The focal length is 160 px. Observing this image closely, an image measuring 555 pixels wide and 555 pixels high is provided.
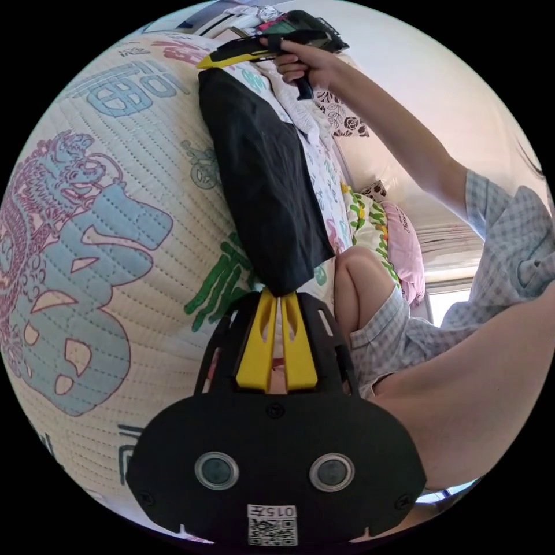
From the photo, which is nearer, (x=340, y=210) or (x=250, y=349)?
(x=250, y=349)

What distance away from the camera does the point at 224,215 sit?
0.15 metres

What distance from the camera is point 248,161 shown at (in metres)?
0.14

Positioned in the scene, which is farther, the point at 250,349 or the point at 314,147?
the point at 314,147

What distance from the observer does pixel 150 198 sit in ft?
0.28

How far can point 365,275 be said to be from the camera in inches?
16.26

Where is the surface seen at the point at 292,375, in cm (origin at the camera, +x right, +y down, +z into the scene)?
(0.5, 4.0, 6.3)

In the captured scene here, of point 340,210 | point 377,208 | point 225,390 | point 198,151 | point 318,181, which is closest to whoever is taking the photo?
point 225,390

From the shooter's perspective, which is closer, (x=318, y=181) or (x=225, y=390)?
(x=225, y=390)

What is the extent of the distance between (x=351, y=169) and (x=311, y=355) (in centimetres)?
185.9

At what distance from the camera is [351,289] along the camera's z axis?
0.43 meters

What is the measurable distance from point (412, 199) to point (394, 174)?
0.44 meters

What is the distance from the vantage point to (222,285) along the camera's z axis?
0.461 feet

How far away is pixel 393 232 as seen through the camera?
1.00 m

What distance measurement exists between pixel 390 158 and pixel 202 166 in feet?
6.47

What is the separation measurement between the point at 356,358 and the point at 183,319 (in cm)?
43.9

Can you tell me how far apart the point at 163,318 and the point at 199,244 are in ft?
0.21

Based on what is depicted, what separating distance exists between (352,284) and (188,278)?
420mm

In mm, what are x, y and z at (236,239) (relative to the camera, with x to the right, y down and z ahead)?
(-45, -45, 157)

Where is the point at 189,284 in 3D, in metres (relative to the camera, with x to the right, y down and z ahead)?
(-0.071, 0.001, 0.114)

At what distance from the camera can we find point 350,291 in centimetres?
42.6

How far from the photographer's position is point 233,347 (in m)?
0.07

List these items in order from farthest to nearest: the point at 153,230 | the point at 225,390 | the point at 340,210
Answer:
the point at 340,210, the point at 153,230, the point at 225,390
